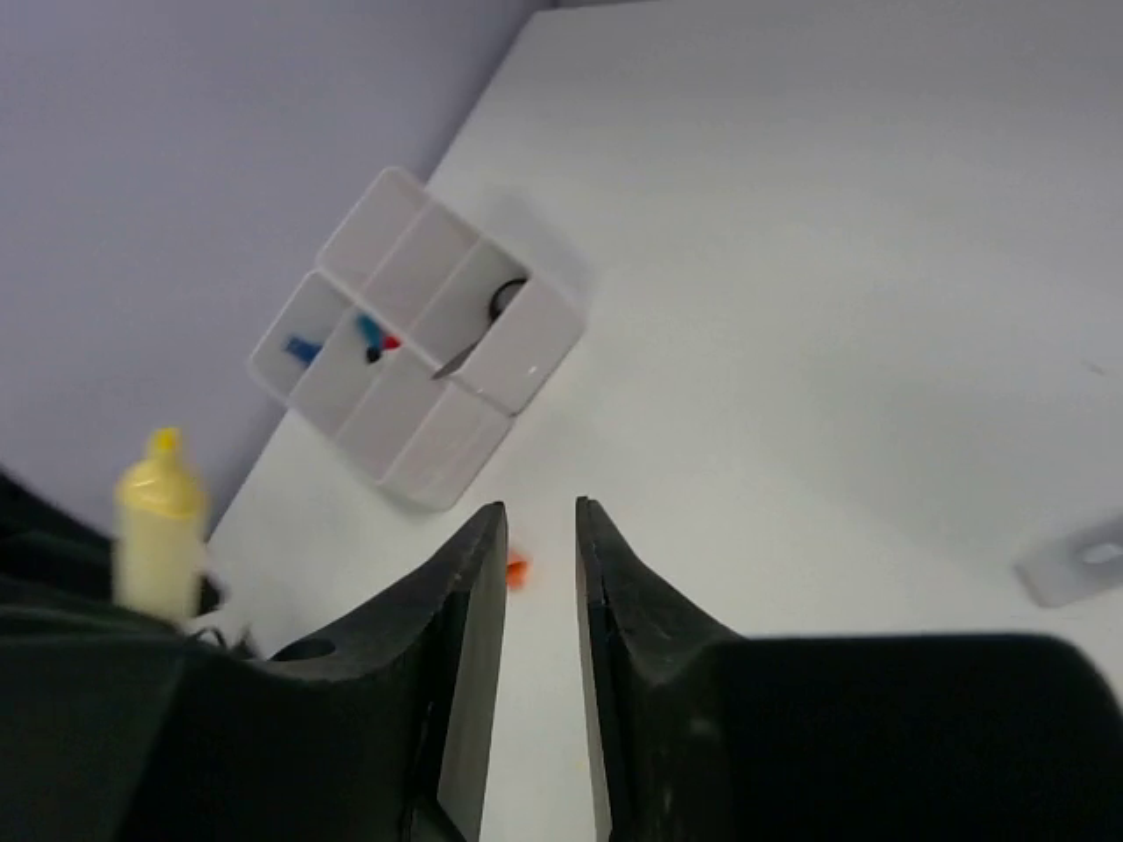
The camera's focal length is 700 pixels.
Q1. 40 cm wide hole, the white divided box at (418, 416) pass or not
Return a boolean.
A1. True

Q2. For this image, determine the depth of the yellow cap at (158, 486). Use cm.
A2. 19.4 cm.

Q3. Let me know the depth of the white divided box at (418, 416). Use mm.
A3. 502 mm.

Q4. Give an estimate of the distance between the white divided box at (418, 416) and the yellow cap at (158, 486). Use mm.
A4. 309 mm.

